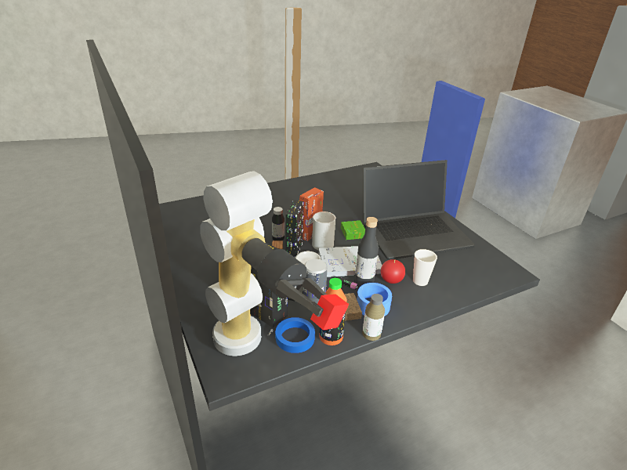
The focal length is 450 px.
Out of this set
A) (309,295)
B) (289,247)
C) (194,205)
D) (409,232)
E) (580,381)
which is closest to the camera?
(309,295)

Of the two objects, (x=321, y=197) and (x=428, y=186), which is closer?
(x=321, y=197)

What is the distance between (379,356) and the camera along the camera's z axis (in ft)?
6.602

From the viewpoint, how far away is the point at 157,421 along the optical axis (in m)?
1.711

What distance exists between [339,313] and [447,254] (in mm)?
836

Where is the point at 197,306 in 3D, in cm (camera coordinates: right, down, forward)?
(-32.9, 20.4, 128.7)

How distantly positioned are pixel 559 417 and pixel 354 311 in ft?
3.706

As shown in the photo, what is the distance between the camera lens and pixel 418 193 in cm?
169.0

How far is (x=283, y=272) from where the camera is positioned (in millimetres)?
845

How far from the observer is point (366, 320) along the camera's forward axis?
3.869ft

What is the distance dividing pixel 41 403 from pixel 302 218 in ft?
4.165

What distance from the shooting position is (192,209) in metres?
1.723

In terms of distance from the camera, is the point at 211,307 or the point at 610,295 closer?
the point at 211,307

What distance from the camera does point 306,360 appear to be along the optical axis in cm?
114.0

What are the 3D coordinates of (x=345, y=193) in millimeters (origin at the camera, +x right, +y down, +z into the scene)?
(131, -170, 1869)

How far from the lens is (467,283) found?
1.418 metres

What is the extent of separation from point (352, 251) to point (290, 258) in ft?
2.142
